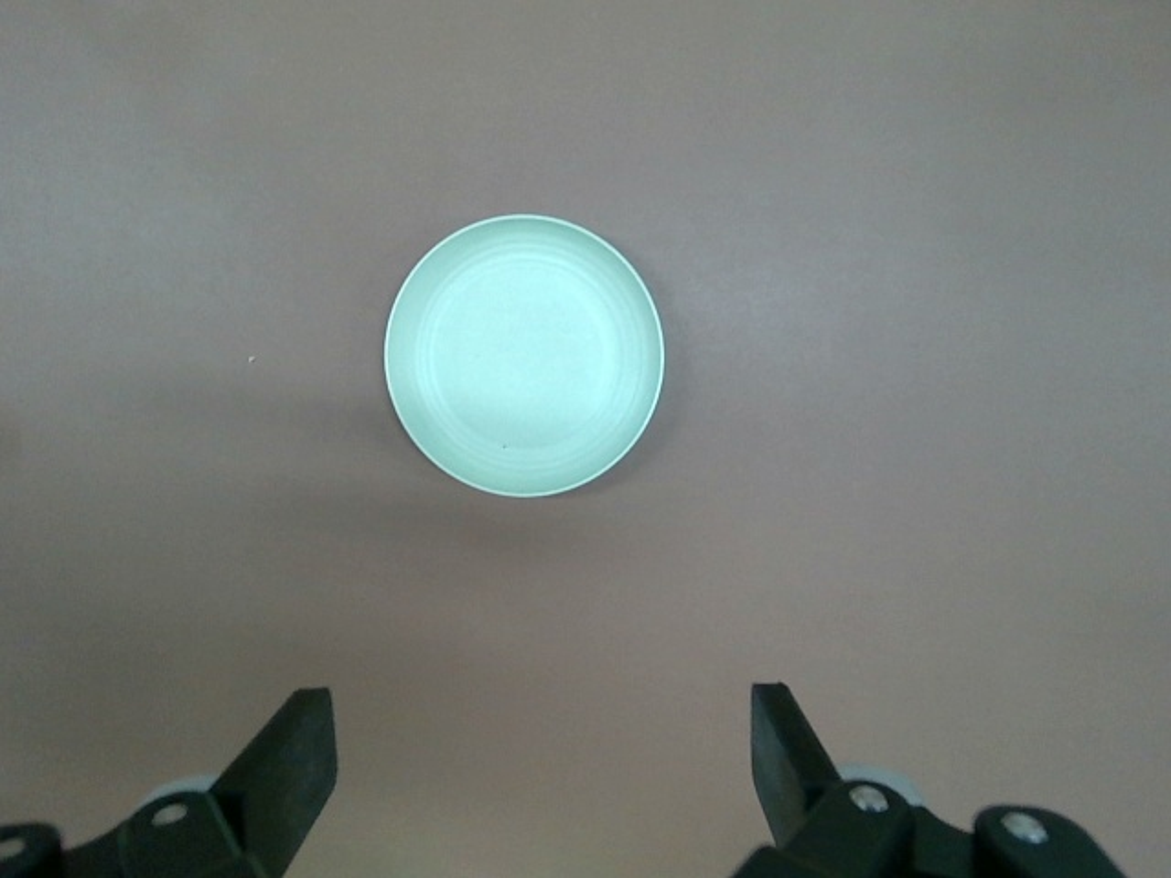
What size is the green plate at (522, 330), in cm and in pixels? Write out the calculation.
True size ~ 22.6 cm
Edge pixels: (524, 216), (524, 496)
Size in the image = 496 - 216 = 280 px
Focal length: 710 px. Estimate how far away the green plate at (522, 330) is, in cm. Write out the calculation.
Distance from the camera = focal length * true size / size in the image = 710 * 22.6 / 280 = 57.3 cm
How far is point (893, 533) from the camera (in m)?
0.606
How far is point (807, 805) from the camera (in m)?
0.113
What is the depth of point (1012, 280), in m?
0.576
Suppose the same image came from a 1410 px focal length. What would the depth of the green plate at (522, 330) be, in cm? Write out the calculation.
Distance from the camera = focal length * true size / size in the image = 1410 * 22.6 / 280 = 113.8 cm
